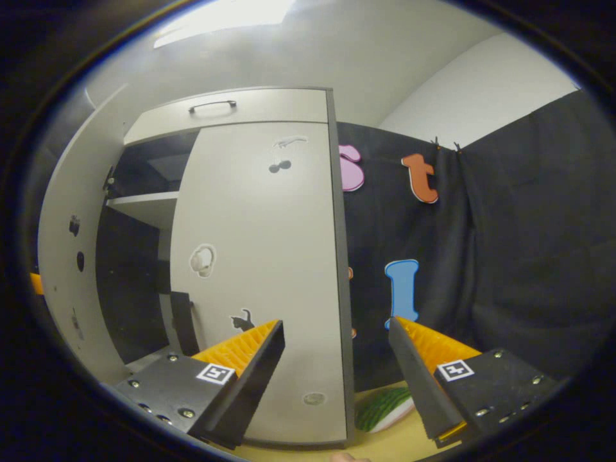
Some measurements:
Q: need distance the surface at [482, 275] to the surface at [321, 85]
(in cm)
A: 194.8 cm
Q: What's the camera's distance to the surface at [321, 85] in cm?
A: 135.9 cm
Q: Are the camera and the surface at [354, 334] less than 40 cm apart?
A: no
Q: Verify: the surface at [503, 200] has smaller depth from the camera than the surface at [253, 149].
A: no
Q: Which is the closer of the two, the surface at [482, 275] or the surface at [326, 187]?
A: the surface at [326, 187]
Q: What distance is there between the surface at [253, 149] and the surface at [326, 187] in cm?
A: 14.8 cm
Q: Camera-to-surface at [339, 385] range in cm?
A: 24.4 cm
Q: How much distance lies between the surface at [354, 334] and the surface at [503, 200], point to point in cm?
A: 90.7 cm
